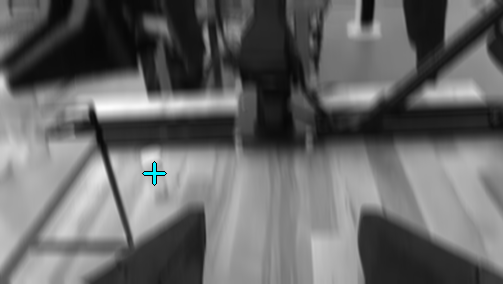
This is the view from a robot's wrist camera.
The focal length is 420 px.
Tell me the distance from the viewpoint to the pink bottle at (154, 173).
53.7 cm.
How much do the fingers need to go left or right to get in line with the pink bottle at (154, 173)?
13.9 cm to the left.
